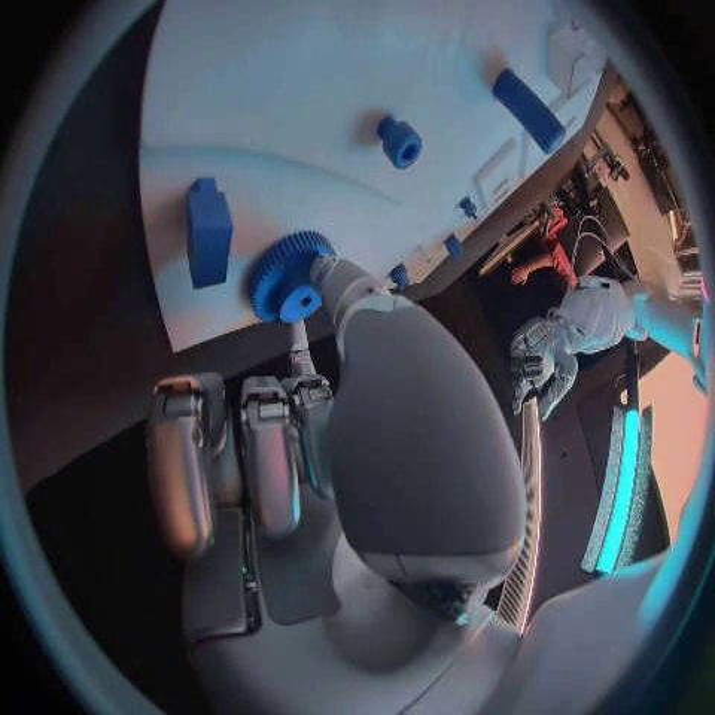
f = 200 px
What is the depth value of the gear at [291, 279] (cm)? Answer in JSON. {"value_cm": 11.3}
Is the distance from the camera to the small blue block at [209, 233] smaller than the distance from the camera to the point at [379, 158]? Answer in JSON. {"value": true}
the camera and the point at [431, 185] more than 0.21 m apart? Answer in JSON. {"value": false}
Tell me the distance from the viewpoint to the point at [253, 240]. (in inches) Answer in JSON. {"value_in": 3.4}
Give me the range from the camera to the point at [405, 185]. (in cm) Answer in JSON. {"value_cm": 10.9}
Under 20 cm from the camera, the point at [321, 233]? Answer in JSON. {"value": true}
